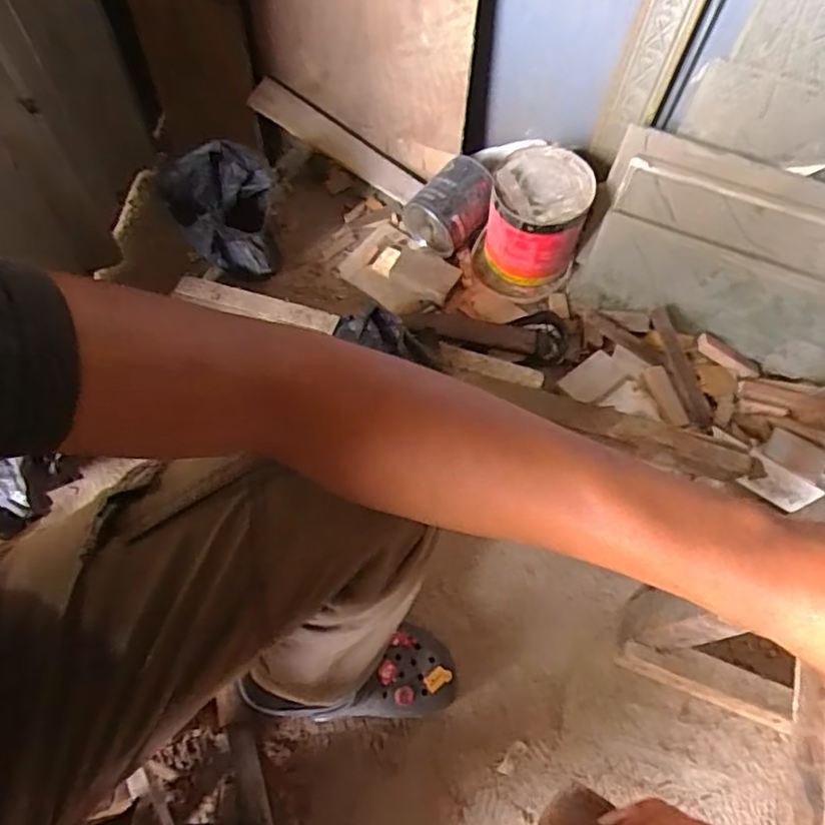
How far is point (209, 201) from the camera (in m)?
0.80
